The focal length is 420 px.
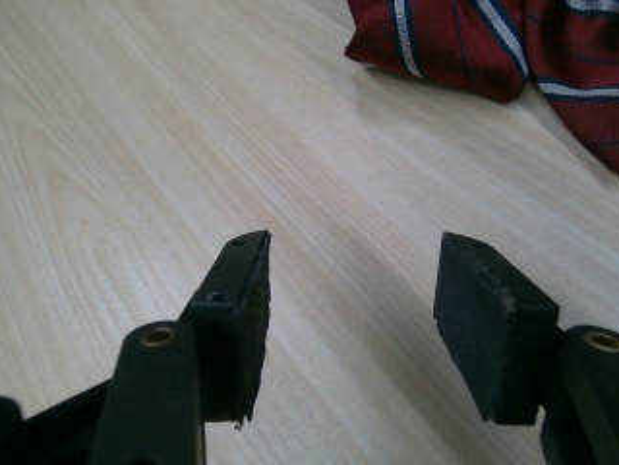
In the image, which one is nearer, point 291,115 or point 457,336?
point 457,336

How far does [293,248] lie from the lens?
0.524 ft

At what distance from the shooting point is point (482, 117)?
15.8 centimetres

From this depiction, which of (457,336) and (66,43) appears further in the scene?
(66,43)

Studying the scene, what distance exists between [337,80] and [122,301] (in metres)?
0.128

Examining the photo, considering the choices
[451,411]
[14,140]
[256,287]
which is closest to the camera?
[256,287]

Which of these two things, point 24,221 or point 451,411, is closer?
point 451,411

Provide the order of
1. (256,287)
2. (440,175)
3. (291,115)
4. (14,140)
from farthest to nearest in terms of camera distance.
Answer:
1. (14,140)
2. (291,115)
3. (440,175)
4. (256,287)

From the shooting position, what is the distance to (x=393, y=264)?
0.488 ft

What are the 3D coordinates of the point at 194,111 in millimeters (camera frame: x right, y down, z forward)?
(-53, -56, 194)

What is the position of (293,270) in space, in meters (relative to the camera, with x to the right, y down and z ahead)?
(-0.006, 0.014, 0.157)

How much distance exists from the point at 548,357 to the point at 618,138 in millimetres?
104

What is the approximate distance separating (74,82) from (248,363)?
0.687 ft

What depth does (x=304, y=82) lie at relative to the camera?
0.603ft

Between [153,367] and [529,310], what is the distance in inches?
2.32

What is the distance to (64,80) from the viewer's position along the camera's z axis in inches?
8.80

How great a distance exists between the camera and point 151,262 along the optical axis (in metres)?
0.173

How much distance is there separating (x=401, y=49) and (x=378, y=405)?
12.2 centimetres

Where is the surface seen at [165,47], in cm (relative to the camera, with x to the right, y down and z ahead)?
(-7.3, -9.4, 21.2)

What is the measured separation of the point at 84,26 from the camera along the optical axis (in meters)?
0.234

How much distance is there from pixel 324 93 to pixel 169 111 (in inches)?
2.93

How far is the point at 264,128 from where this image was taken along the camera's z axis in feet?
0.595

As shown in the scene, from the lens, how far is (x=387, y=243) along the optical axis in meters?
0.152
